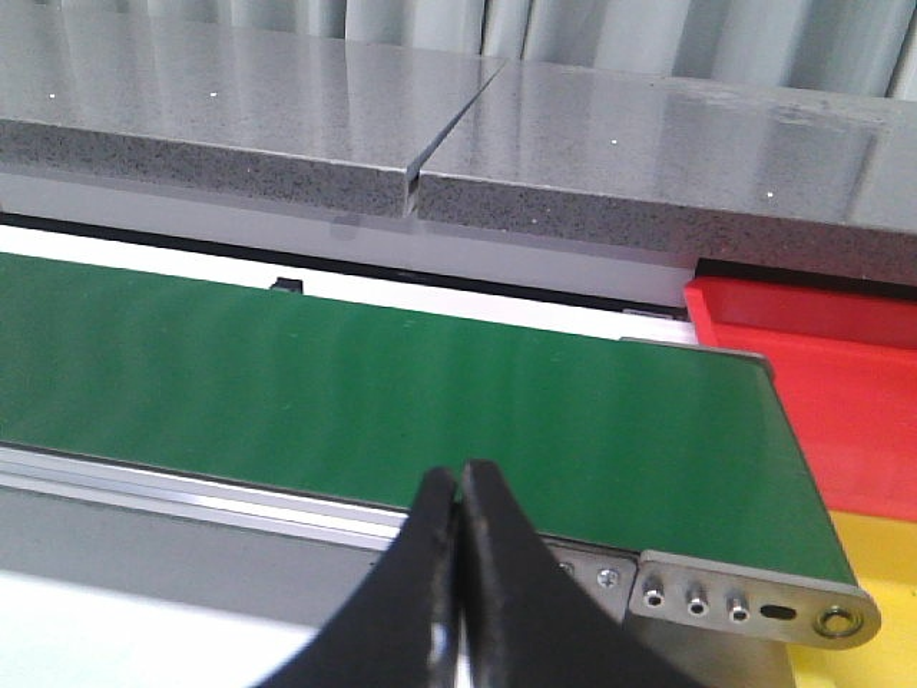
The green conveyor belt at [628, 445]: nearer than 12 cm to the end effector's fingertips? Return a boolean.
False
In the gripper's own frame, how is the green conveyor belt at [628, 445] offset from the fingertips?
6.9 cm to the right, 8.0 cm down and 16.5 cm forward
